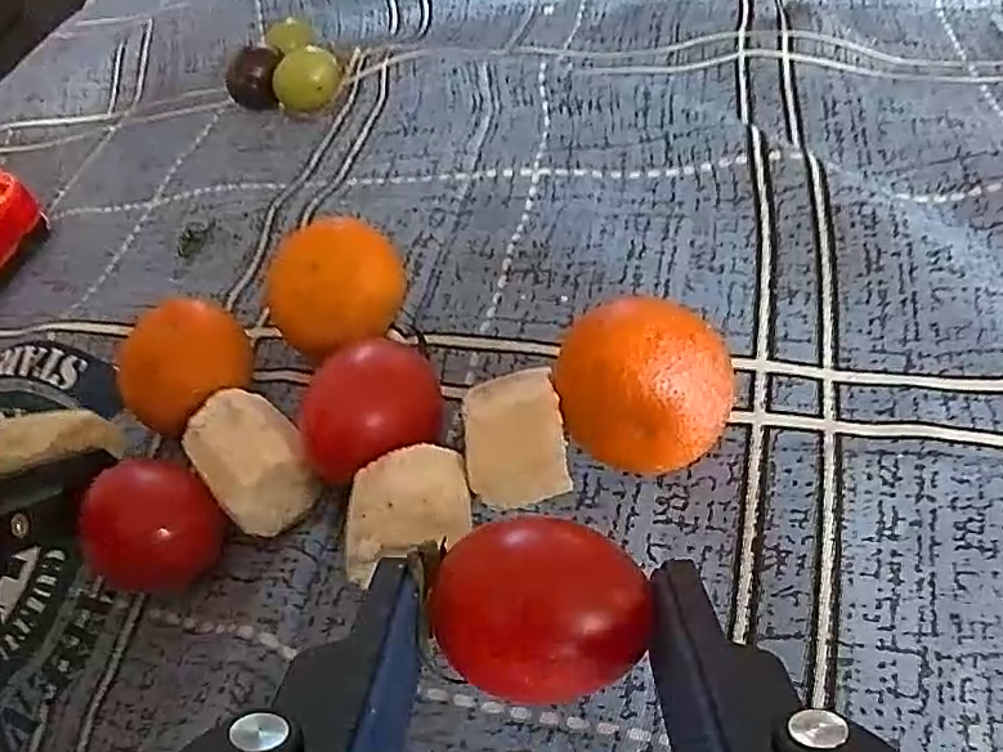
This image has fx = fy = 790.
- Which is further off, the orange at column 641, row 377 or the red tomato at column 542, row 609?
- the orange
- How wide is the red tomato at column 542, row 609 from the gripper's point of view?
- 3.2 cm
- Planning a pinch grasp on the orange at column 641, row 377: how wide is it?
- 3.5 cm
